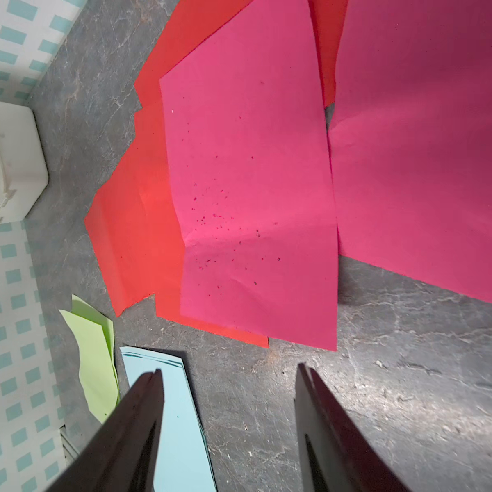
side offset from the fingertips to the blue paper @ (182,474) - 5 cm left.
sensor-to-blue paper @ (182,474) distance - 34 cm.
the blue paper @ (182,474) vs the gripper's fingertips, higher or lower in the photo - Lower.
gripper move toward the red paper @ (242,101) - 1 cm right; 8 cm up; 16 cm forward.
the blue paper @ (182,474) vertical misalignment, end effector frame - 30 cm down.
